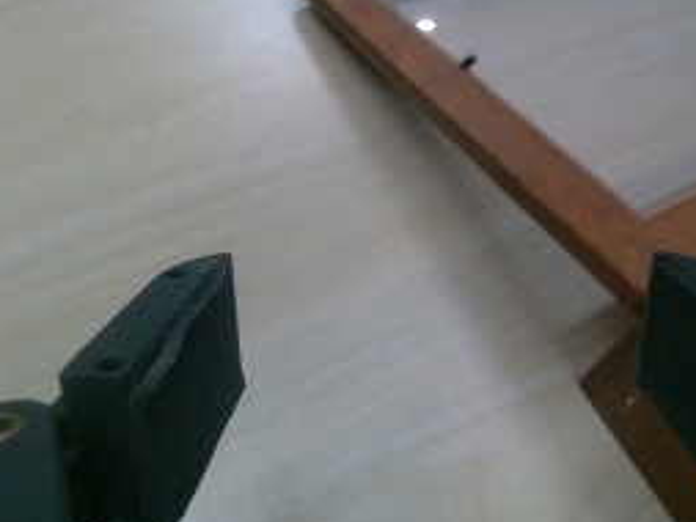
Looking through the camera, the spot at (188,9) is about 248 mm away.
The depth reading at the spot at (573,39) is 249 mm.
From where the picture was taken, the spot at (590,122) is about 224 mm away.
